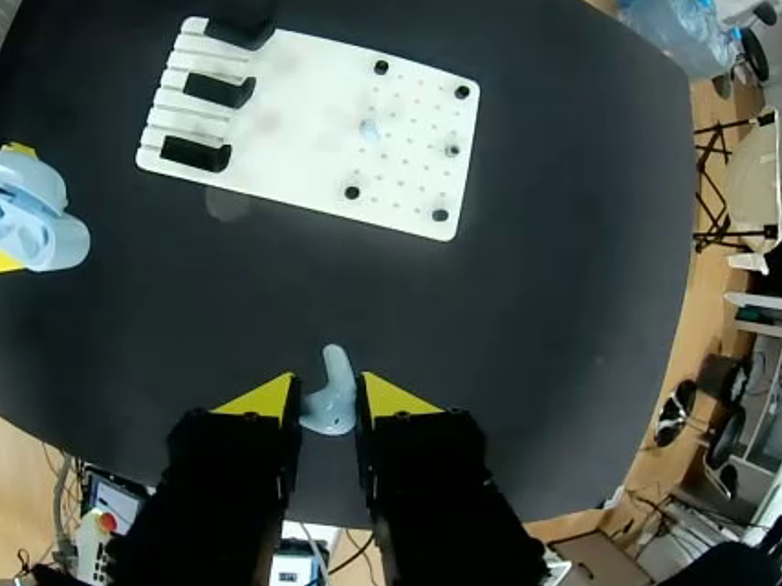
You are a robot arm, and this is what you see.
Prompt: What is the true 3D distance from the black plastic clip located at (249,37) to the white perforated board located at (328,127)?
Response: 10.7 centimetres

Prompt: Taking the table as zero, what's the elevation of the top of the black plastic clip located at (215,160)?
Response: 3.4 centimetres

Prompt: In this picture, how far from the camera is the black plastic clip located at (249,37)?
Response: 29.6 centimetres

